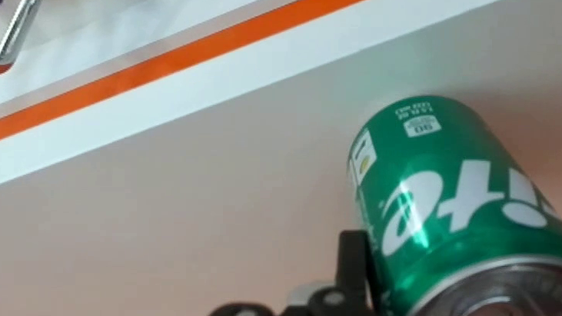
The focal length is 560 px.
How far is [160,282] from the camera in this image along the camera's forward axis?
0.285m

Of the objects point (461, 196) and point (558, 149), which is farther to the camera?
point (558, 149)

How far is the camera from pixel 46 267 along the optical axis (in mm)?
269

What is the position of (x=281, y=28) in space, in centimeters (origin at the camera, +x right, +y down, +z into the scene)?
(0.3, -13.7, 61.7)

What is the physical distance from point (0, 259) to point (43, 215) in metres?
0.039

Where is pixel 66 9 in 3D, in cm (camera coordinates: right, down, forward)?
(-25.6, -17.8, 75.0)

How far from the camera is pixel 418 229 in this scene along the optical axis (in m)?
0.130

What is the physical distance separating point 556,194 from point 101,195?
202mm

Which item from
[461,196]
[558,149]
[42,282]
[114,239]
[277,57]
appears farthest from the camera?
[42,282]

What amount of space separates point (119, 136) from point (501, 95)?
0.140 metres

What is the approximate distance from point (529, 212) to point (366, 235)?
0.046m

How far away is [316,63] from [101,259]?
0.142 metres

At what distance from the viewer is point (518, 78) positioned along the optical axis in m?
0.199

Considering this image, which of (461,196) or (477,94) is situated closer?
(461,196)

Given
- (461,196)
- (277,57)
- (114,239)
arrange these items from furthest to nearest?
(114,239) > (277,57) > (461,196)

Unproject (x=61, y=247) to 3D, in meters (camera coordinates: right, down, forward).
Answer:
(-0.093, 0.040, 0.257)

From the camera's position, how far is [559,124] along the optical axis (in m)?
0.218

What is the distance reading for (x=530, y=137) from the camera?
0.223 m

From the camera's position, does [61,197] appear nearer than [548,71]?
No

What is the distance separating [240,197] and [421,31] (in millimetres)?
102

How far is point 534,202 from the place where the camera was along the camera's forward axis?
13.1cm

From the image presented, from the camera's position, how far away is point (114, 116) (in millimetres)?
221

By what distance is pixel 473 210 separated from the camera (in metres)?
0.126
